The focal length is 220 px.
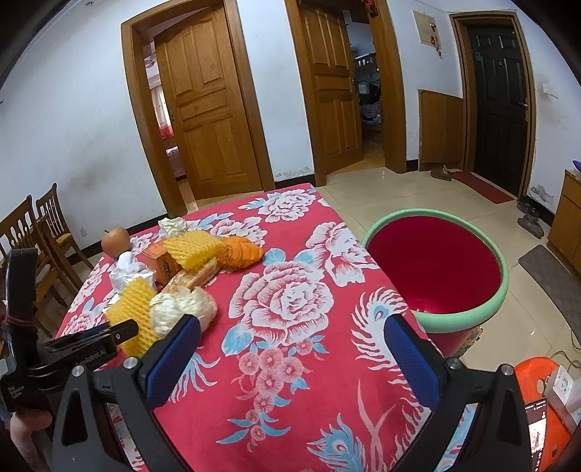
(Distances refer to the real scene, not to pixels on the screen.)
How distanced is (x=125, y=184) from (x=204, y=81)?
1.135 meters

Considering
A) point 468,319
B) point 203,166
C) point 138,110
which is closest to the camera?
point 468,319

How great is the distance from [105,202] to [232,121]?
55.08 inches

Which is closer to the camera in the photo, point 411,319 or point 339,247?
point 411,319

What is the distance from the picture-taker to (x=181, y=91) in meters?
1.471

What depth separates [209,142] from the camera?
5.871ft

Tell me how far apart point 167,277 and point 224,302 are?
10.1cm

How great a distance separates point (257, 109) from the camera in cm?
143.1

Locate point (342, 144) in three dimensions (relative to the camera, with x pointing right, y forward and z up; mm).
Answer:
(538, 2111, 1140)

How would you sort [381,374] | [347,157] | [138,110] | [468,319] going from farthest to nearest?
[347,157] > [138,110] > [468,319] > [381,374]

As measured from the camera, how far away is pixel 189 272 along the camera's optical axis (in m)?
0.259

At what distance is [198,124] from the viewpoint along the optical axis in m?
1.685

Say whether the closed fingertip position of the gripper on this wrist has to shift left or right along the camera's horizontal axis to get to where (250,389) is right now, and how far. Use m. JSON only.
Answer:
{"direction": "left", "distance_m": 0.035}

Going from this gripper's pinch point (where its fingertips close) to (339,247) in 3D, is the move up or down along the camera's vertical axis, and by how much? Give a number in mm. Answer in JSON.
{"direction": "up", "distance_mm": 43}

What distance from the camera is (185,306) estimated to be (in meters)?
0.193

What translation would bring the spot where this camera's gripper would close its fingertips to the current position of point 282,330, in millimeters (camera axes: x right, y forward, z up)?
(-9, 73, -37)

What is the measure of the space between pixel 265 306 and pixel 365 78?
14.513 feet

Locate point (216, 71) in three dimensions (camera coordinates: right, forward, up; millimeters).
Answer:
(-631, 1350, 1541)

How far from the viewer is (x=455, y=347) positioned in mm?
259

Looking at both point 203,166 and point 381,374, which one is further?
point 203,166

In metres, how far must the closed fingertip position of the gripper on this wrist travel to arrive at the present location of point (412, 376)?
0.077

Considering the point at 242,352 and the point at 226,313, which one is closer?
the point at 242,352

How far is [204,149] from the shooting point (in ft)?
6.042

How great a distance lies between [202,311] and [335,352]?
130mm

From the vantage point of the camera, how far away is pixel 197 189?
6.935 ft

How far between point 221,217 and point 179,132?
1.950m

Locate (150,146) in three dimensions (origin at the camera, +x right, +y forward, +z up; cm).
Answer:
(-112.6, 137.8, 85.0)
